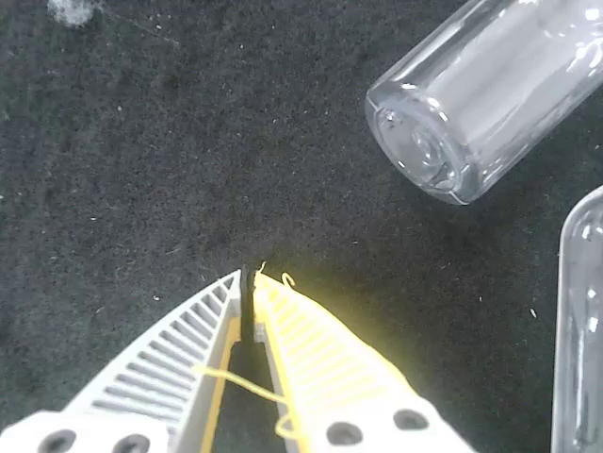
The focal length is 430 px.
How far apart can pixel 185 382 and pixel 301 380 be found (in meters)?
0.02

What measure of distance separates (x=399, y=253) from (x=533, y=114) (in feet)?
0.18

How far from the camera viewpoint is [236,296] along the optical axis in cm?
11.4

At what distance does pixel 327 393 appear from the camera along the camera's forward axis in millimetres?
82

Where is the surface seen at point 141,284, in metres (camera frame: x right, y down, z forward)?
(-0.046, 0.020, 0.133)

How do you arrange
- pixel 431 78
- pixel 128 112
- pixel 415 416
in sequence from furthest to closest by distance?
pixel 128 112
pixel 431 78
pixel 415 416

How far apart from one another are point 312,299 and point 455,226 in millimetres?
53

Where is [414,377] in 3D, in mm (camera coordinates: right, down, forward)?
(40, 50, 137)

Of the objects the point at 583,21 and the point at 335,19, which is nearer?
the point at 583,21

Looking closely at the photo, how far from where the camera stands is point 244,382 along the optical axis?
0.13m

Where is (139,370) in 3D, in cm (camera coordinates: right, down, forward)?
(-3.0, 3.0, 8.7)

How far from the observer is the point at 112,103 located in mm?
136

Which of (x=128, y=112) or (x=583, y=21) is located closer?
(x=583, y=21)

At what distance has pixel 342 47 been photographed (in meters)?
0.14

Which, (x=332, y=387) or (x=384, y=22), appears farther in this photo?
(x=384, y=22)

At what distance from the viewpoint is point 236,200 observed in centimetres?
13.7

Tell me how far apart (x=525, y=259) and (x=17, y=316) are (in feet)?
0.53

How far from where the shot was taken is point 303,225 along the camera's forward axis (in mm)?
138

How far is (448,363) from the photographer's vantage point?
0.14 m

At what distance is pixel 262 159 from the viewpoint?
0.452 feet

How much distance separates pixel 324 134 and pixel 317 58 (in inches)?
0.99

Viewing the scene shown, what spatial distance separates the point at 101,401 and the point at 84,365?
2.39 inches

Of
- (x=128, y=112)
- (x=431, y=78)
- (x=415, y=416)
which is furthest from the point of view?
(x=128, y=112)
